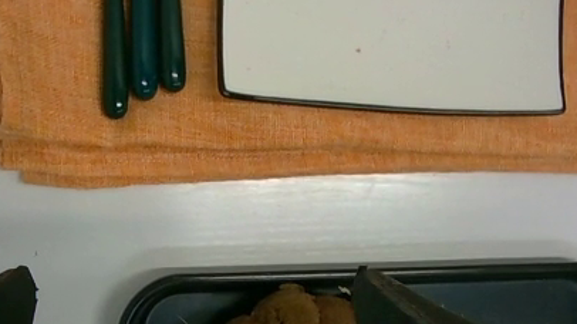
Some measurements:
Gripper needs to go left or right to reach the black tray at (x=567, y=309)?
It's right for the black tray.
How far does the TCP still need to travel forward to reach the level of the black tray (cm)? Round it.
Roughly 11 cm.
